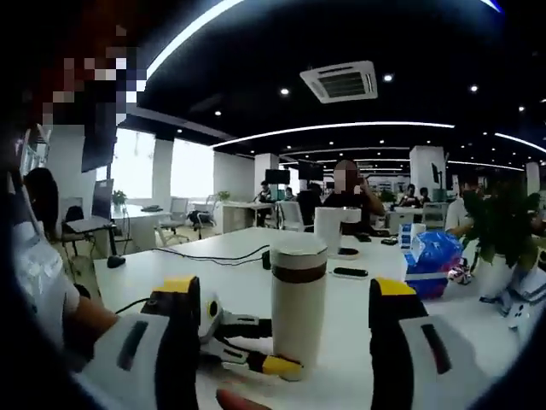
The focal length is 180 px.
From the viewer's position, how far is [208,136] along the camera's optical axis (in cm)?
530.4

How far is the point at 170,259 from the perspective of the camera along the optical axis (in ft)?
2.031

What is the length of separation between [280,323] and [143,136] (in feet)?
17.695

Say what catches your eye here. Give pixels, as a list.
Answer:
- blue bag [435,252]
- black cable [214,258]

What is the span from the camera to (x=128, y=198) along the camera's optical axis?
330.8 centimetres

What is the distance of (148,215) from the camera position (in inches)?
72.43

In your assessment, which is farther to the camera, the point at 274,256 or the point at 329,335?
the point at 329,335

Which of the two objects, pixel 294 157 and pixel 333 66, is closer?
pixel 333 66

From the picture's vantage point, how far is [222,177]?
5.747 meters

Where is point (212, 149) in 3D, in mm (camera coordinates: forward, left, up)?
(5795, 2437, 1741)

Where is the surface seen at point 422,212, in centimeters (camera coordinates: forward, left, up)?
(221.2, -223.7, -19.9)

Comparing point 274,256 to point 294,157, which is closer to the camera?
point 274,256

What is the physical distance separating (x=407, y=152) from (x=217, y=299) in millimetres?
6517

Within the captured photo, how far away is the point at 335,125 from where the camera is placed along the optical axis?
3.848 metres

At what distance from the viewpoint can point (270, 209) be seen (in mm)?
4684

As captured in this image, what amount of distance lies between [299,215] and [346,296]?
209.1 cm

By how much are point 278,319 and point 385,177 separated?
6149 millimetres

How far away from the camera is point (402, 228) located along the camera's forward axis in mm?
771
